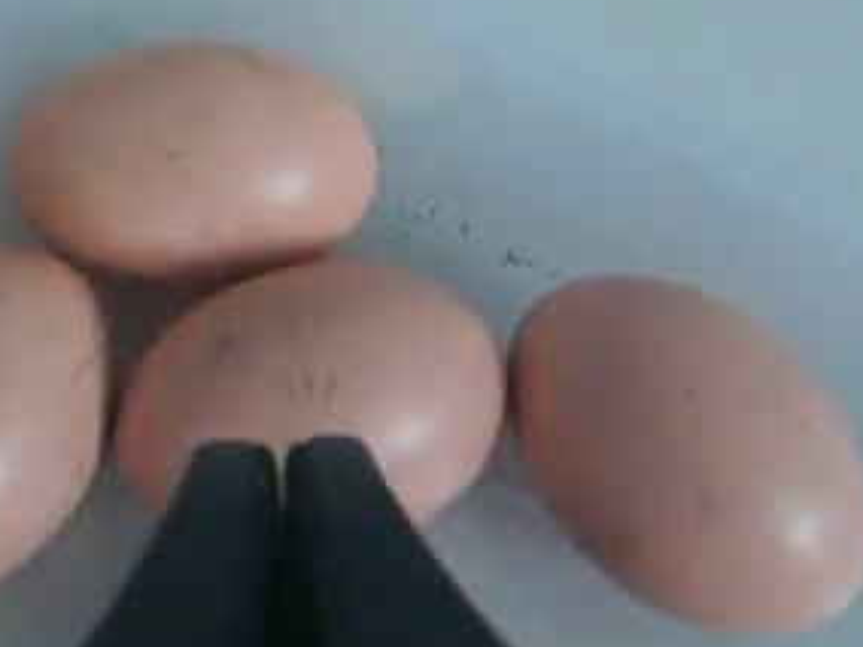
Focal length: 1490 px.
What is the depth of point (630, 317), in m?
0.215
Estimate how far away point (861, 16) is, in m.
0.284
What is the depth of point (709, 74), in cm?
27.7
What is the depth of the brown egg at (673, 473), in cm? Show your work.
Physical size ≈ 4.0 cm
Edges: (592, 555), (792, 356)
Apparent size = √((792 - 592)² + (555 - 356)²) = 282 px
Distance from the camera = focal length × physical size / apparent size = 1490 × 4.0 / 282 = 21.1 cm
